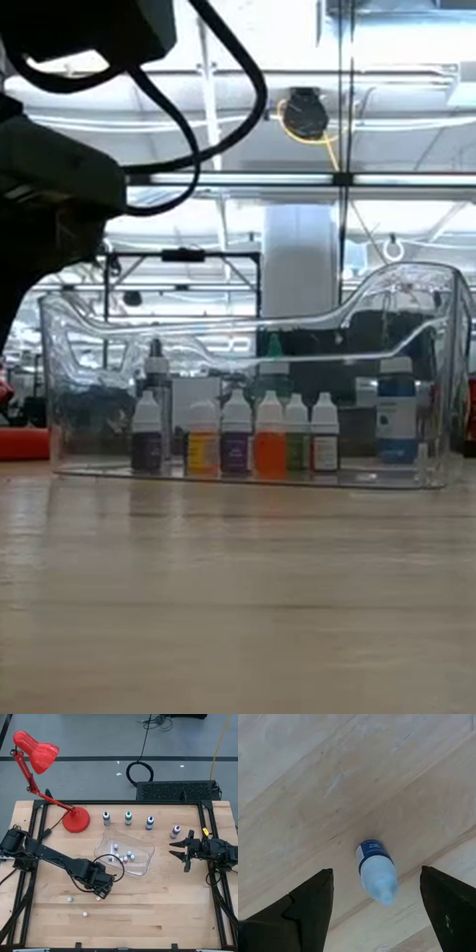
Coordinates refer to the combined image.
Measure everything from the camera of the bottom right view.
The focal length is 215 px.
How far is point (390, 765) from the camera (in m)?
0.118
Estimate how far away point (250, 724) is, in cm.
10.7
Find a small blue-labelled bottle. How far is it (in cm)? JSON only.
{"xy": [376, 870], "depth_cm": 10.1}
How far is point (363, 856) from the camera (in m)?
0.115
